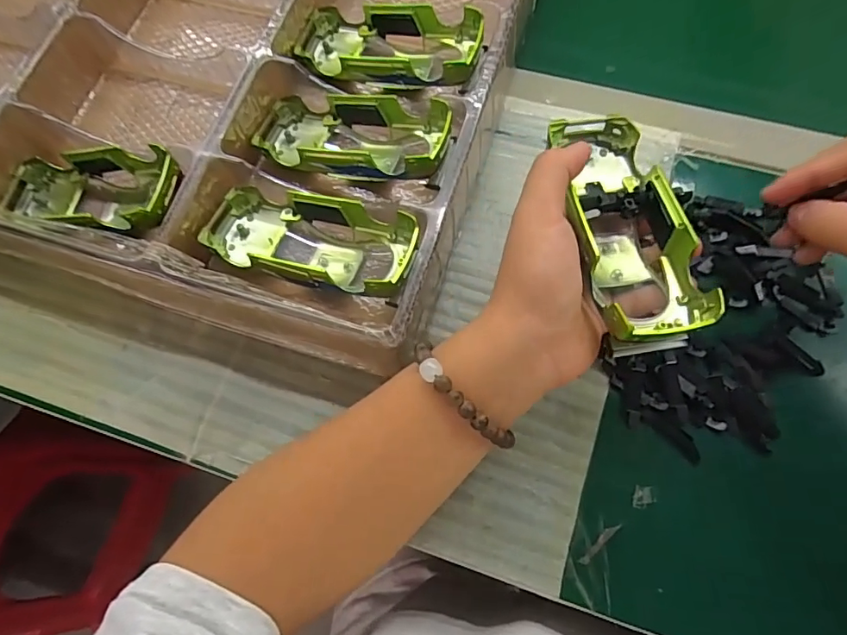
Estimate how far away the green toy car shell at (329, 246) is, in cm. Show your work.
Opposite edges: (212, 216), (411, 259)
Physical size ≈ 12.5 cm
Apparent size = √((411 − 212)² + (259 − 216)²) = 204 px
Focal length ≈ 500 px
Distance = focal length × physical size / apparent size = 500 × 12.5 / 204 = 30.6 cm
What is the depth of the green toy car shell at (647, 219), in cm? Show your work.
Opposite edges: (581, 119), (675, 336)
Physical size ≈ 12.7 cm
Apparent size = √((675 − 581)² + (336 − 119)²) = 236 px
Distance = focal length × physical size / apparent size = 500 × 12.7 / 236 = 26.9 cm
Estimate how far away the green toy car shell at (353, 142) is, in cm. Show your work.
Opposite edges: (253, 136), (449, 140)
Physical size ≈ 13.0 cm
Apparent size = √((449 − 253)² + (140 − 136)²) = 196 px
Distance = focal length × physical size / apparent size = 500 × 13.0 / 196 = 33.2 cm
